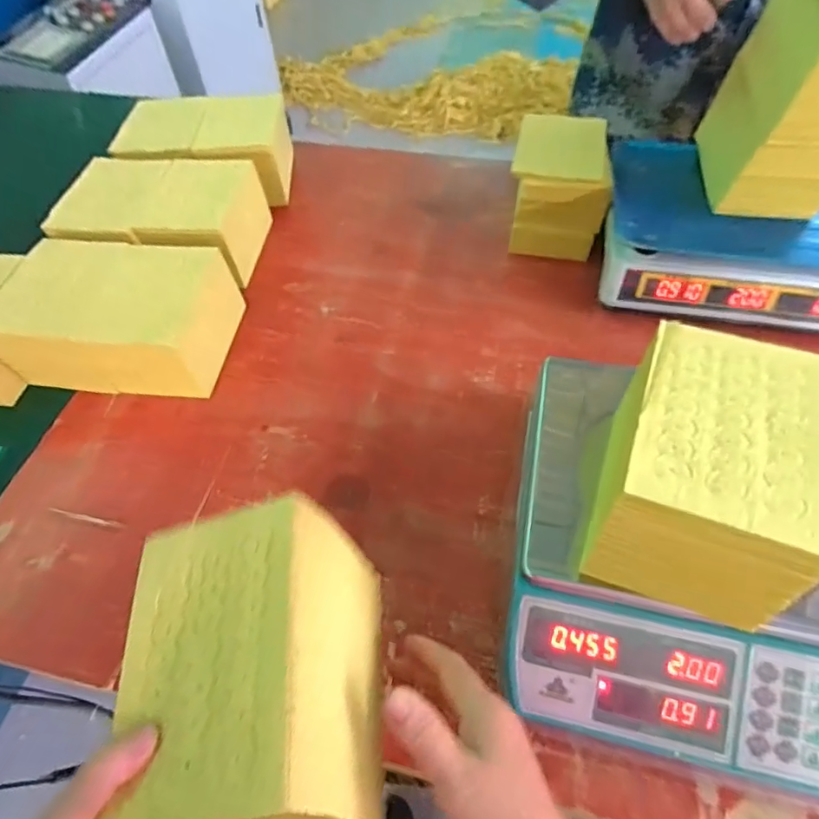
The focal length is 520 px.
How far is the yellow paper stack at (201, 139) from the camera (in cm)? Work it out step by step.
Edge pixels: (115, 134), (290, 191)
Real span: about 29.5 cm
Apparent span = sqrt((290 - 115)^2 + (191 - 134)^2) = 184 px
Depth = focal length * real span / apparent span = 520 * 29.5 / 184 = 83.4 cm
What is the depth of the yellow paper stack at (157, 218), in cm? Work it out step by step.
Edge pixels: (73, 182), (268, 234)
Real span: about 29.1 cm
Apparent span = sqrt((268 - 73)^2 + (234 - 182)^2) = 202 px
Depth = focal length * real span / apparent span = 520 * 29.1 / 202 = 74.9 cm
